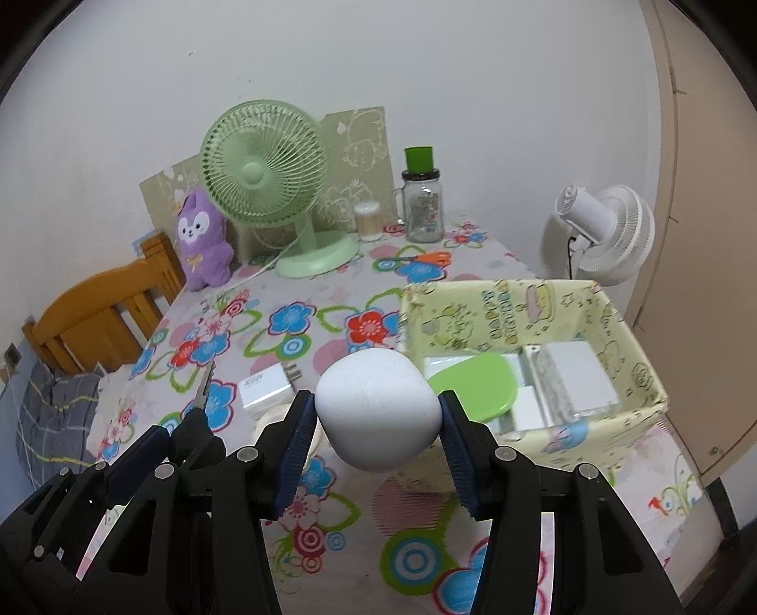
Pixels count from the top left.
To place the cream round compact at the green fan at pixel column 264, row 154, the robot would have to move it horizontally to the left in the image.
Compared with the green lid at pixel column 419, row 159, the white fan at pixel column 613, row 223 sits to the right in the photo.
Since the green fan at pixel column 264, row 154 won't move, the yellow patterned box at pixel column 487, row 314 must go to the left in the image to meet it.
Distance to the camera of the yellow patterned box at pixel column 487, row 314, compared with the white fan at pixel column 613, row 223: closer.
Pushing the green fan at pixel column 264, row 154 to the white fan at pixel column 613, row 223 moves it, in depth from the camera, farther
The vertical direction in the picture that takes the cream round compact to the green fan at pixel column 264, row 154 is up.
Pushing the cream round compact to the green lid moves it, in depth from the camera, farther
